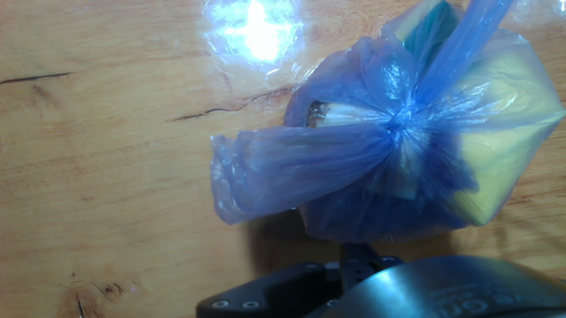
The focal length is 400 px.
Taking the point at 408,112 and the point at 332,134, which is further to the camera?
the point at 408,112

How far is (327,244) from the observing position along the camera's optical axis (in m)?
0.439

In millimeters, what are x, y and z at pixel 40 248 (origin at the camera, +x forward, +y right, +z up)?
(424, -263, -93)

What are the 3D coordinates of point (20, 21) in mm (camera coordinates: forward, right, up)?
(383, -257, 133)

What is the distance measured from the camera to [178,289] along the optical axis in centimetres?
43.9

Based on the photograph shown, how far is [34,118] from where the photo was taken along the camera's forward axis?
0.399 meters

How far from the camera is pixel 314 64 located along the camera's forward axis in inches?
15.82

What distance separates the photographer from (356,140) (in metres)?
0.265

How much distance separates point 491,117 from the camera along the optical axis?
0.986 ft

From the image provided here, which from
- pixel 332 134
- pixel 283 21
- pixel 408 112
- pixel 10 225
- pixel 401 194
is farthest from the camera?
pixel 10 225

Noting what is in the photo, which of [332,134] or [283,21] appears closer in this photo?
[332,134]

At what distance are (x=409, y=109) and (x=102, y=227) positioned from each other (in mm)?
330

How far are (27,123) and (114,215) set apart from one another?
125 millimetres

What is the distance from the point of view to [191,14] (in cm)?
38.7

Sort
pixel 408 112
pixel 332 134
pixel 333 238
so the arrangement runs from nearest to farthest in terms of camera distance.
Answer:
pixel 332 134 → pixel 408 112 → pixel 333 238

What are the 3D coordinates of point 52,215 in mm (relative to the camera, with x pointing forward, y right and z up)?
(418, -246, -57)

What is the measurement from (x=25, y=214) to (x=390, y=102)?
38.2 centimetres

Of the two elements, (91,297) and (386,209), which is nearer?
(386,209)

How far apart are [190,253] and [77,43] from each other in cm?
23.8

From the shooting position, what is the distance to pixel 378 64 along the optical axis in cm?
30.9

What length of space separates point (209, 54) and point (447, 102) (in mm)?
228

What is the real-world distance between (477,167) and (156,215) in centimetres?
31.1

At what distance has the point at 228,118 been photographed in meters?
0.407
